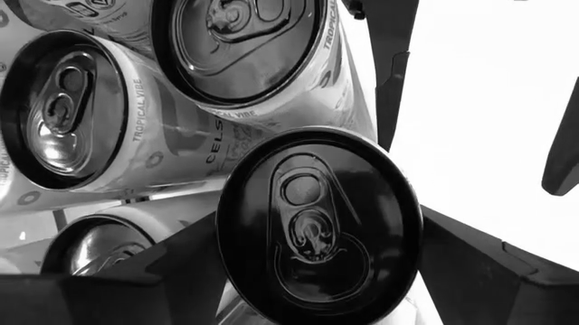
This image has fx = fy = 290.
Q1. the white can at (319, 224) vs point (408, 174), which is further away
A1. Point (408, 174)

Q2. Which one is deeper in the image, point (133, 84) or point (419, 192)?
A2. Point (419, 192)

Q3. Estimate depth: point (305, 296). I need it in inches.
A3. 3.3 inches

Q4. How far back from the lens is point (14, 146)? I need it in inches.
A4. 4.0 inches

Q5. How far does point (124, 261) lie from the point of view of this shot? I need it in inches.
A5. 2.5 inches

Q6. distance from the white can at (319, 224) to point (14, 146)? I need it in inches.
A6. 4.3 inches

